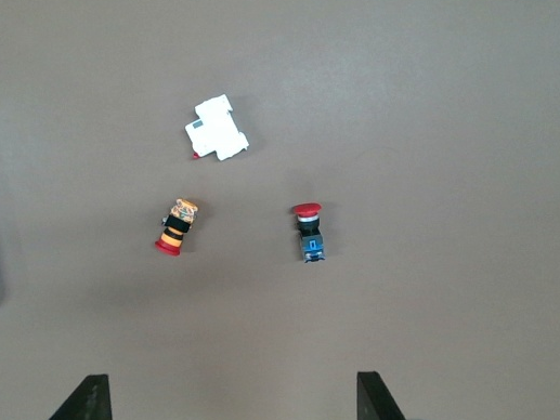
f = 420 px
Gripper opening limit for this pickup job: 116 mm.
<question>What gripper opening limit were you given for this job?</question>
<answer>The gripper opening limit for this job is 116 mm.</answer>
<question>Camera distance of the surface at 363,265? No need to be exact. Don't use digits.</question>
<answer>Sixty-three centimetres.</answer>
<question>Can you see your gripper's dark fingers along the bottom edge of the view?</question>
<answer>Yes, two of them.</answer>
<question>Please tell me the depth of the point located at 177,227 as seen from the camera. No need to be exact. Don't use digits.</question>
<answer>Fifty-eight centimetres.</answer>
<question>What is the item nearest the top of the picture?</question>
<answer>A white, blocky plastic piece.</answer>
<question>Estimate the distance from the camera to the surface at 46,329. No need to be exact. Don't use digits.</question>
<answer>Sixty-two centimetres.</answer>
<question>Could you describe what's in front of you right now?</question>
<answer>Three small items lie spread out on a plain grey-brown surface: a white blocky plastic piece, an orange and black striped object with a red end, and a blue and black object with a red end. The tips of two dark gripper fingers show at the bottom edge.</answer>
